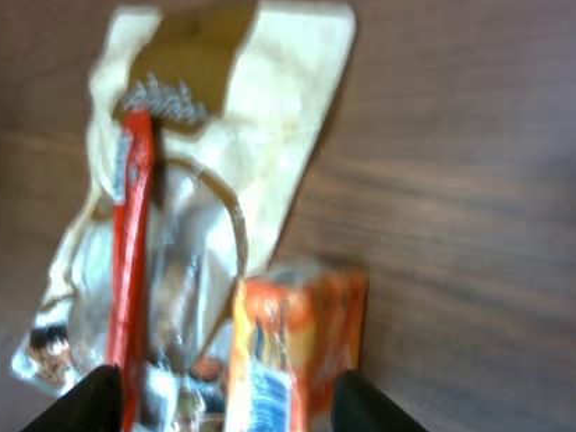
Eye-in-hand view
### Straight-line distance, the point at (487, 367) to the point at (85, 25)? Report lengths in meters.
0.281 meters.

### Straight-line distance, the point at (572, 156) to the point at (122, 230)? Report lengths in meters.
0.166 meters.

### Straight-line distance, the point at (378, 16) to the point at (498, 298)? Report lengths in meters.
0.107 meters.

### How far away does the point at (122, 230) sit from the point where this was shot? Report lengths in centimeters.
19.4 centimeters.

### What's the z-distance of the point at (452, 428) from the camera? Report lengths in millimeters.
160 millimeters.

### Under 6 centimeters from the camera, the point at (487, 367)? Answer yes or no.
No.

